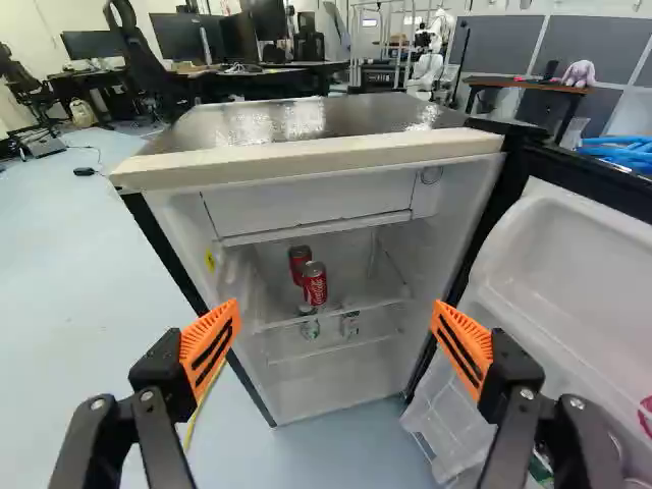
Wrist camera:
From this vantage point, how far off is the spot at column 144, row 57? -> Approx. 146.2 centimetres.
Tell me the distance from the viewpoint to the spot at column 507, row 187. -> Approx. 31.2 centimetres.
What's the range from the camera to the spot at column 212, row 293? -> Approx. 35.9 centimetres.
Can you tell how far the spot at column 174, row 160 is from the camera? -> Approx. 25.1 centimetres.
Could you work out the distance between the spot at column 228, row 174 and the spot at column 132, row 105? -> Approx. 586.7 centimetres.
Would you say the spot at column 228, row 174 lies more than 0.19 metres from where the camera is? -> Yes.
